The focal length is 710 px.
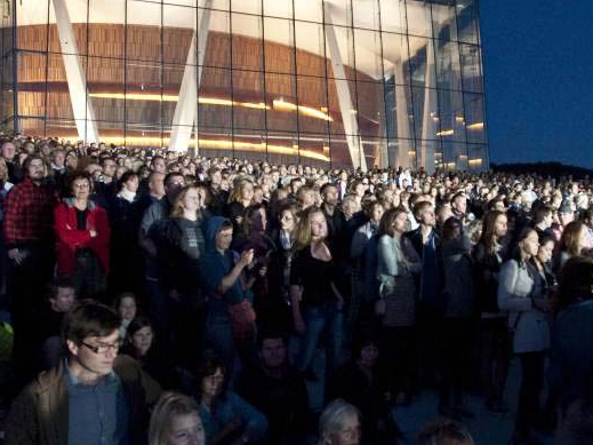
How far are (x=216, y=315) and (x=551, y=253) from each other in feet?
10.9

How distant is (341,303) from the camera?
683 centimetres

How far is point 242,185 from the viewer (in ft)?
28.9

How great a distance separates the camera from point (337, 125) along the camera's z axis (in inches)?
1439

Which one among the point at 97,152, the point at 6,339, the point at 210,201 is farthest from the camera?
the point at 97,152

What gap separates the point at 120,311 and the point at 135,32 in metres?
30.9

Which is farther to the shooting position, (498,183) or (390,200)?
(498,183)

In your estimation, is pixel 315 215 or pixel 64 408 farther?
pixel 315 215

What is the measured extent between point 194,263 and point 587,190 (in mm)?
14300

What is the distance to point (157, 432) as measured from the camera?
305cm

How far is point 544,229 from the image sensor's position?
729 cm

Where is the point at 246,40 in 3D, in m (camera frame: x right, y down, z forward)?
(-2.33, -8.72, 34.51)

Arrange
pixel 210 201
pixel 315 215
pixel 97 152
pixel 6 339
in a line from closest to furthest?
pixel 6 339
pixel 315 215
pixel 210 201
pixel 97 152

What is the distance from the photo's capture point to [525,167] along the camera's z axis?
4626cm

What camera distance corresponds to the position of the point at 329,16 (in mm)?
35687

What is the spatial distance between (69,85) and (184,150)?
551cm

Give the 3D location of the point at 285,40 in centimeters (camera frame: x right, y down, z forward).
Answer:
(-50, -899, 3538)

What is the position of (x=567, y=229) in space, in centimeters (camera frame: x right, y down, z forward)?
(237, 6, 603)

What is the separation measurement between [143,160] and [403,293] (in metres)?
10.4

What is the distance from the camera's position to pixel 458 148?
36.2 metres

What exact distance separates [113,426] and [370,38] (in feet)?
114

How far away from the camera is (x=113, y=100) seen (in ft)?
112

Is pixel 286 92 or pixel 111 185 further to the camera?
pixel 286 92
